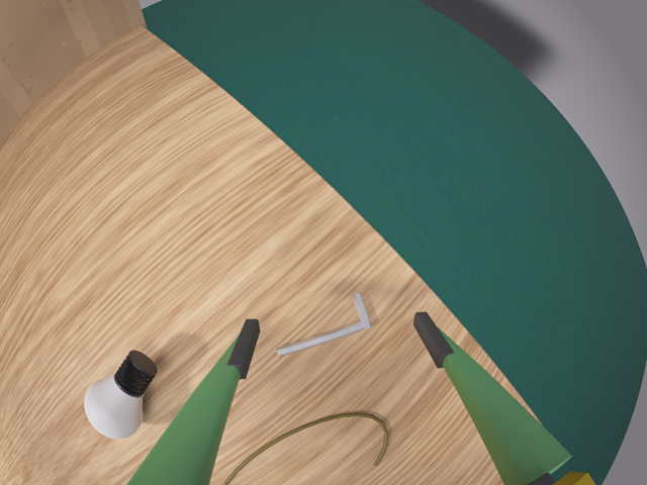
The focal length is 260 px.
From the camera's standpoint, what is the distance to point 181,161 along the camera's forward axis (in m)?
0.213

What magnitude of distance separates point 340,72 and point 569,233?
226.1 centimetres

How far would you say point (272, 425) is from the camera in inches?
6.16

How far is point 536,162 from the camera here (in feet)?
5.305

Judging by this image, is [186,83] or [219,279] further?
[186,83]

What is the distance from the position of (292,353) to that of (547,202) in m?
2.281

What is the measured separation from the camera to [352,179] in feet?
4.087

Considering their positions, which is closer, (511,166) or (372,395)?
(372,395)

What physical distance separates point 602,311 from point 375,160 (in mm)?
2549

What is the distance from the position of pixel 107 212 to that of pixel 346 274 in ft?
0.775

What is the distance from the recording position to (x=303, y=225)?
0.209 meters

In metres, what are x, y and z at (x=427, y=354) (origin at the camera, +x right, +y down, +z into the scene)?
(0.087, 0.094, 0.189)

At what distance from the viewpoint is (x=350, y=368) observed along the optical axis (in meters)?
0.179

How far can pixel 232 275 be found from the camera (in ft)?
0.619

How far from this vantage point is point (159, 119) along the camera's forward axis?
0.226m

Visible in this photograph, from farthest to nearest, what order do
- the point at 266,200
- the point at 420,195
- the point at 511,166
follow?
the point at 511,166, the point at 420,195, the point at 266,200

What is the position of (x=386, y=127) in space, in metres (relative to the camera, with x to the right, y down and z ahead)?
(0.380, -0.690, 1.401)

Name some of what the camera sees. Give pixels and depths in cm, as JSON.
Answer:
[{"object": "bulb", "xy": [120, 397], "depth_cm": 11.2}, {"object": "hex key", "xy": [333, 333], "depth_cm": 17.9}]
